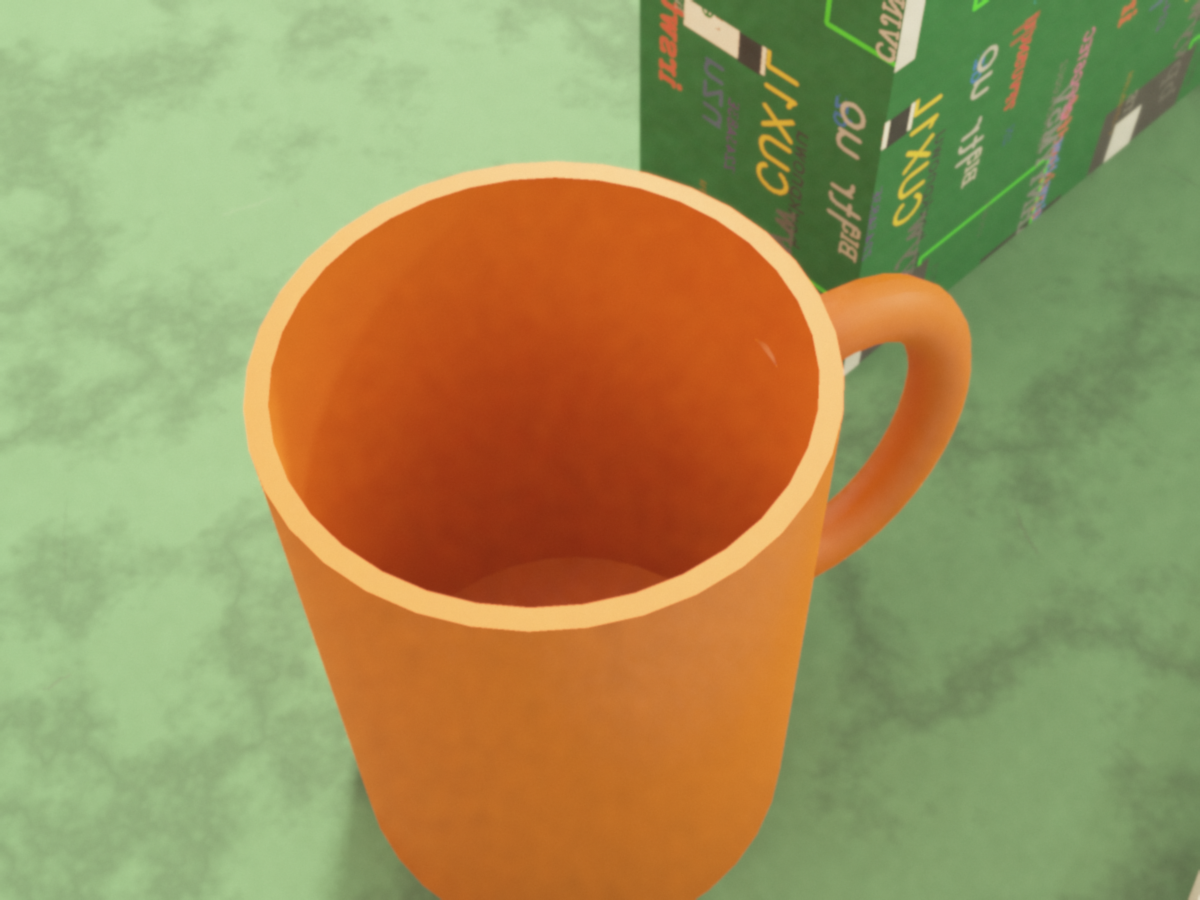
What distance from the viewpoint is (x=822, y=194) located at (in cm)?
29.2

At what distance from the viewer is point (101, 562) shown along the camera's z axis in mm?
301

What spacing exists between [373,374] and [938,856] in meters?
0.127

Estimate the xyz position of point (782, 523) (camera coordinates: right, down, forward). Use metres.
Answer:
(0.021, 0.009, 0.180)

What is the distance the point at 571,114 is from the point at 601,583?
13.6cm

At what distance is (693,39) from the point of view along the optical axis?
0.294m

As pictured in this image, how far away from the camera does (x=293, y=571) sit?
7.78 inches

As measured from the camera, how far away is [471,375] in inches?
9.65

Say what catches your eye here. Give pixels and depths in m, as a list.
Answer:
- mug [570,471]: 0.272 m

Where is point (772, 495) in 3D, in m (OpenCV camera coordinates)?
(0.027, 0.007, 0.237)

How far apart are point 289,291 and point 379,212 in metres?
0.018

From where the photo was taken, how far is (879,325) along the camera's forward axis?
0.716 feet

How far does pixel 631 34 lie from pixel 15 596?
205 mm

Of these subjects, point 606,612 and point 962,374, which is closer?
point 606,612

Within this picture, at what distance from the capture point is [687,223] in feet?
0.701

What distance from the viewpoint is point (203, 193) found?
361 mm

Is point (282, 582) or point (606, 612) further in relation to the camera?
point (282, 582)
